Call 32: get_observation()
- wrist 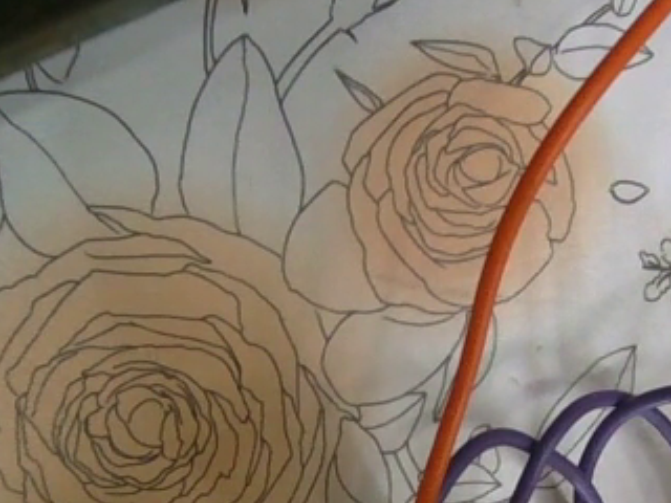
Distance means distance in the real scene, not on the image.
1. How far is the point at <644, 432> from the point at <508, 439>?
1.8 cm
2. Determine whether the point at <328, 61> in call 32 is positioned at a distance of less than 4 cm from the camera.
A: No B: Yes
A
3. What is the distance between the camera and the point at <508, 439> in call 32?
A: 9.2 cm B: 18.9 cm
A
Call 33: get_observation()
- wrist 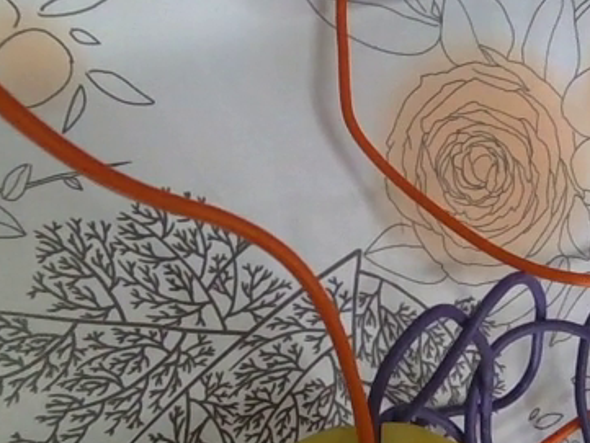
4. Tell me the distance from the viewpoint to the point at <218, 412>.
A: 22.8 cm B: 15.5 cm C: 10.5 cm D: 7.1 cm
C
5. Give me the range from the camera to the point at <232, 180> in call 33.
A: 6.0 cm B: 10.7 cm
B
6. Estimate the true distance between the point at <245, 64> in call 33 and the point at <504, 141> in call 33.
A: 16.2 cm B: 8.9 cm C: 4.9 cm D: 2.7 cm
C
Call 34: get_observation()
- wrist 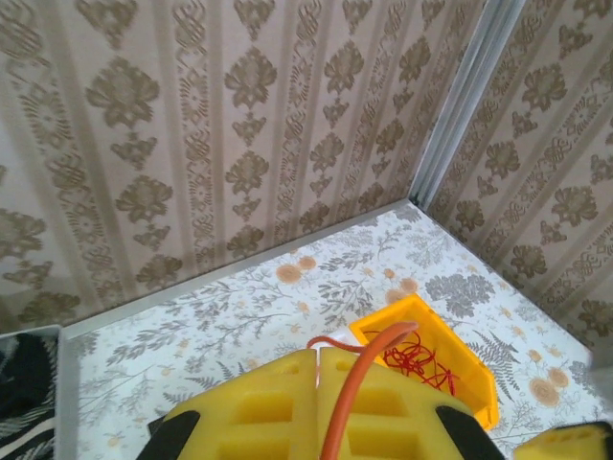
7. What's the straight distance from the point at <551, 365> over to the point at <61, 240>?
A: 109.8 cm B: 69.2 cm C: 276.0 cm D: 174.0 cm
B
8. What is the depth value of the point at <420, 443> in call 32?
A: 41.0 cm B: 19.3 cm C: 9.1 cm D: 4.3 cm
C
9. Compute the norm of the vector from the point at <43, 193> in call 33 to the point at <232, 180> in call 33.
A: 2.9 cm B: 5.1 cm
A
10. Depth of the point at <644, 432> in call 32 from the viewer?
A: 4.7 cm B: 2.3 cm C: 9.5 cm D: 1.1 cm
C
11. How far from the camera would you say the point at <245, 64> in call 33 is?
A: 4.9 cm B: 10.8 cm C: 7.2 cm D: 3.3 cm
B
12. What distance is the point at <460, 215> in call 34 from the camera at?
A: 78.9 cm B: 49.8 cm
A
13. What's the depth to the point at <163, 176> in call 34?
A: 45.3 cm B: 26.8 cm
A
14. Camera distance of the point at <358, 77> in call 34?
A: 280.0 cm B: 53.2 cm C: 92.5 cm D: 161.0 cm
B
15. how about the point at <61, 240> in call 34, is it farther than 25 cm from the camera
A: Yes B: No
A
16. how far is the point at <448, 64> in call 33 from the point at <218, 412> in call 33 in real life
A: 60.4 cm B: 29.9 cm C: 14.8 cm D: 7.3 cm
D
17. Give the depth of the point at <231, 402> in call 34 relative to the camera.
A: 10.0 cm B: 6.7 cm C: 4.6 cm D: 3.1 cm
B
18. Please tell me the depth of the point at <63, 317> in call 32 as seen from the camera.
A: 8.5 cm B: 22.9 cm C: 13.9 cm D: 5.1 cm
A
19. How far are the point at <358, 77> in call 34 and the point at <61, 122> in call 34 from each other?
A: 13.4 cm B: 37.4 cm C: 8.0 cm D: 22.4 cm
B
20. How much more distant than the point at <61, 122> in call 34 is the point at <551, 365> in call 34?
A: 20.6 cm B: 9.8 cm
A
